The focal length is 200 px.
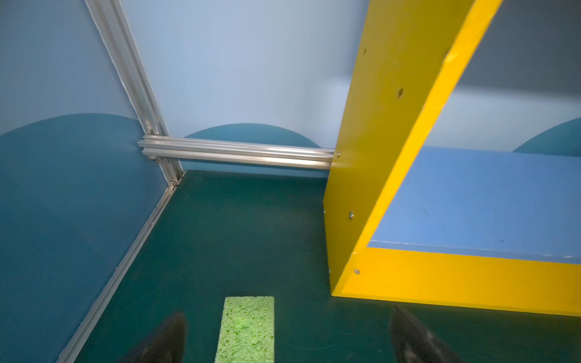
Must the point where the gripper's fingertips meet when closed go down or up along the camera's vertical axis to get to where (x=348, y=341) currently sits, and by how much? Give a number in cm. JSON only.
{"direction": "down", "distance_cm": 13.2}

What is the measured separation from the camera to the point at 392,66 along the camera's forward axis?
0.516 ft

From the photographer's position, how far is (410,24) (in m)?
0.136

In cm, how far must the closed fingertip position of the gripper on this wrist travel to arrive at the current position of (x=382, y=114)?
16.5

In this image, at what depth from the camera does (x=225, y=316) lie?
27.9 centimetres

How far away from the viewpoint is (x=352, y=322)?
297 mm

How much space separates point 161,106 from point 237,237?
0.964 ft

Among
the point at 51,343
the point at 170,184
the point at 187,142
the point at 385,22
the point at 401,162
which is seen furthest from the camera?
the point at 170,184

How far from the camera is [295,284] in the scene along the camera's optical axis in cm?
33.0

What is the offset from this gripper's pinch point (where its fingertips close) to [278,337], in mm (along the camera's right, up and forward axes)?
(-10, -127, 188)

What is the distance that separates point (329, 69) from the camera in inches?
13.94

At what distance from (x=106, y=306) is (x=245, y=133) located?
361 millimetres

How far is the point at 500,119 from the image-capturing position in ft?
1.295

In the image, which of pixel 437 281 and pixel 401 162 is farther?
pixel 437 281

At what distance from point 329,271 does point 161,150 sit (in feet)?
1.321

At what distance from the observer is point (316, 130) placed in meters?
0.433

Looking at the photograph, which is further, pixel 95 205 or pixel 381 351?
pixel 95 205

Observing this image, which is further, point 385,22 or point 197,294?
point 197,294

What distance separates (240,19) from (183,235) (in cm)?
35.0

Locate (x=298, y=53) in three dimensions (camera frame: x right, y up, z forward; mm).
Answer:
(20, 228, 340)

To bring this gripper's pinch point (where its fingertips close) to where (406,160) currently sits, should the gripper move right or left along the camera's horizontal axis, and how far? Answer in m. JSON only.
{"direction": "right", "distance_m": 0.086}

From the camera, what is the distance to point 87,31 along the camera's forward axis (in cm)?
29.2

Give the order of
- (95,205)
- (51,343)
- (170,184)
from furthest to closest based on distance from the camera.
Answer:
(170,184) > (95,205) > (51,343)

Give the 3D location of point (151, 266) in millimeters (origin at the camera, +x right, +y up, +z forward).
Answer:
(-224, -104, 339)

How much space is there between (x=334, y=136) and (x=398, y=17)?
287 mm

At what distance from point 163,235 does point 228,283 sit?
0.160 metres

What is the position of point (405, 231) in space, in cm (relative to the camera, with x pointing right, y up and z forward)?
(13.6, -3.4, 23.2)
